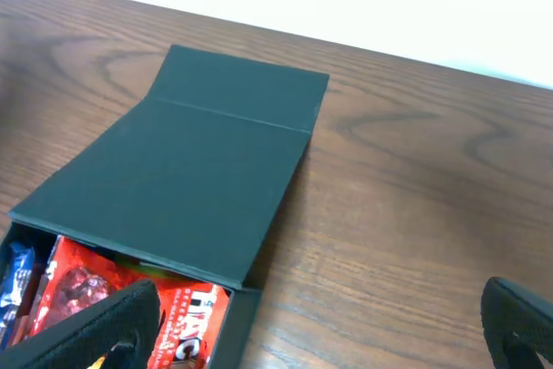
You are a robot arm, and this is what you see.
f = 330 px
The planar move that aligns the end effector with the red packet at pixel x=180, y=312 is 10 cm to the left and 12 cm down.
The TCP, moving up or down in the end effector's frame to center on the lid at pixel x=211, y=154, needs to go 4 cm down.
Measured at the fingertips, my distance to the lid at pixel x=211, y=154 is 27 cm.
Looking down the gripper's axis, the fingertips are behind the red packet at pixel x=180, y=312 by 12 cm.
